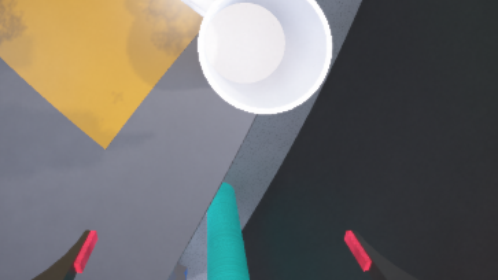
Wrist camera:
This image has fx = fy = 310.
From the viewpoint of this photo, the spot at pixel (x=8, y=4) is 21.6 centimetres away.
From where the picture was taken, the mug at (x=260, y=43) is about 26.3 centimetres away.
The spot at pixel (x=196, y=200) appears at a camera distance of 31.3 centimetres.
